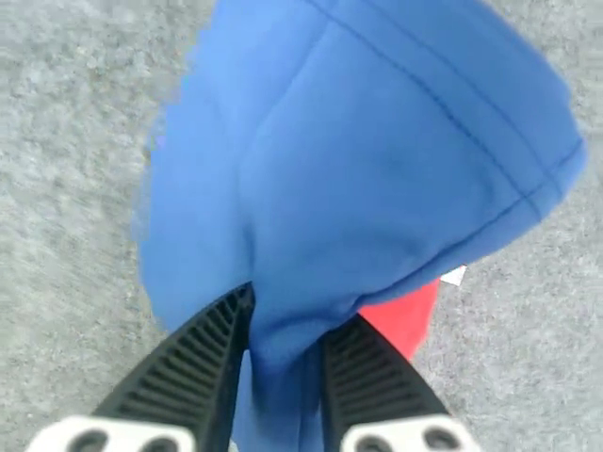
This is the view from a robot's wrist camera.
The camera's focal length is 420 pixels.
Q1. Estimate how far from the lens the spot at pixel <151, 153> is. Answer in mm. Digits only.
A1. 242

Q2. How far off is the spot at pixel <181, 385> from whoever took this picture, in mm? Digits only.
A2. 88

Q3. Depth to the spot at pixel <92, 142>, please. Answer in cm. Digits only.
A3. 23.6

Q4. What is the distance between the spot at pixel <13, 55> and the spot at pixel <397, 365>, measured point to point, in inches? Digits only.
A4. 9.8

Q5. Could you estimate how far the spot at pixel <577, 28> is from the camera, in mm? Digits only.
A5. 281

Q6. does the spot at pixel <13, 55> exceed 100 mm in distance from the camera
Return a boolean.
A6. True

